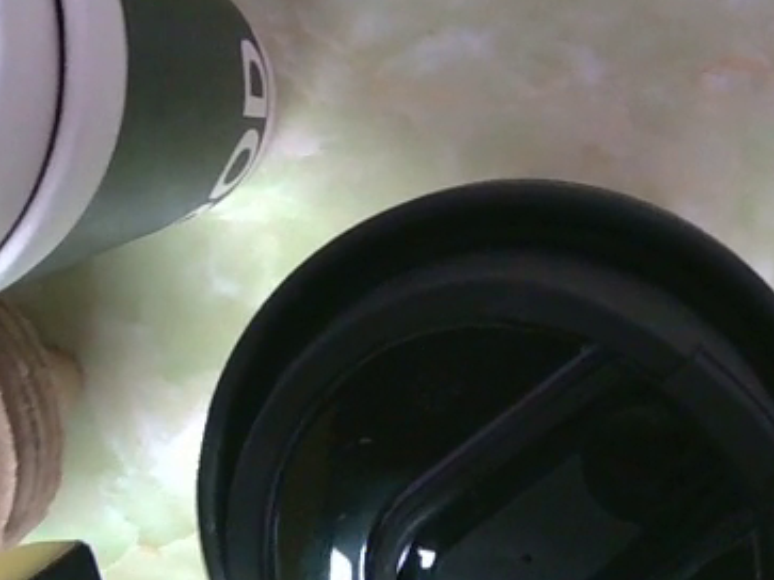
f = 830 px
Input: From the camera's point of view, which way should the gripper move to get away from the cup, right or left?
Output: right
Input: Assuming the lens faces north, is the cup west or east of the lid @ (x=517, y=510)?
Output: west
Input: If you slide a card upward over the picture from the bottom, which of the cup or the lid disappears sooner?
Output: the lid
Input: For the lid to come late in a sideways sweep across the picture, which side should the sweep start on, right or left?
Output: left
